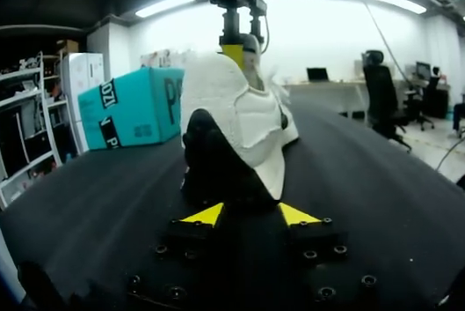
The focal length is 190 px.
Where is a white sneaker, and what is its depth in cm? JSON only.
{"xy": [237, 127], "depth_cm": 12.7}
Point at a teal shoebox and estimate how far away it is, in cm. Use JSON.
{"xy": [134, 109], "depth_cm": 33.0}
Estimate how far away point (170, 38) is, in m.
2.925
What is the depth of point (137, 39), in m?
2.923
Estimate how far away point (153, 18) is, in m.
2.818
